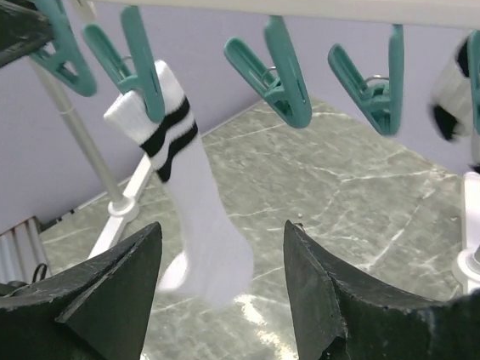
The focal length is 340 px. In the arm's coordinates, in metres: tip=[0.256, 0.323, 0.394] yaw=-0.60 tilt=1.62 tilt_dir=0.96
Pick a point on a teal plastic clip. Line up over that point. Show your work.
Teal plastic clip: at (62, 49)
Where the gripper would land: below the picture
Offset right in the picture ≈ -0.086 m
Offset up in the picture ≈ 0.102 m
Picture right, in the arm's axes = (cos(yaw), sin(yaw)) = (cos(-0.60), sin(-0.60)) = (0.825, -0.565)
Picture up, in the arm's axes = (-sin(yaw), cos(yaw)) = (0.565, 0.825)
Move = offset right · picture right + offset up · picture up = -0.086 · (0.825, -0.565) + 0.102 · (0.565, 0.825) = (-0.013, 0.133) m
Goal = tip + move = (0.256, 0.323) + (-0.013, 0.133) = (0.243, 0.456) m
Distance to move = √((-0.013)² + 0.133²) = 0.134 m
Already lined up (within 0.02 m)? 0.134 ≥ 0.02, so no
